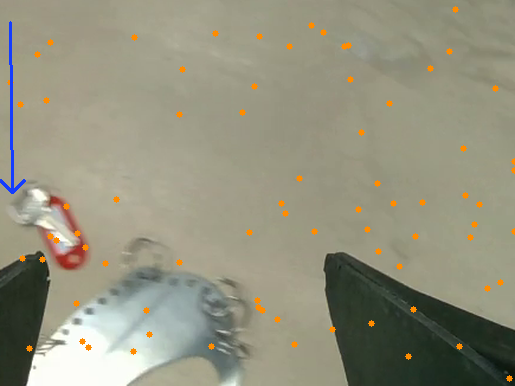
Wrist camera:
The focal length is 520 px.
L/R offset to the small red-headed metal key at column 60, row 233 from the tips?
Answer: Left: 7.9 cm.
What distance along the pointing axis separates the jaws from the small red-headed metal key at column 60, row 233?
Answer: 10.5 cm.
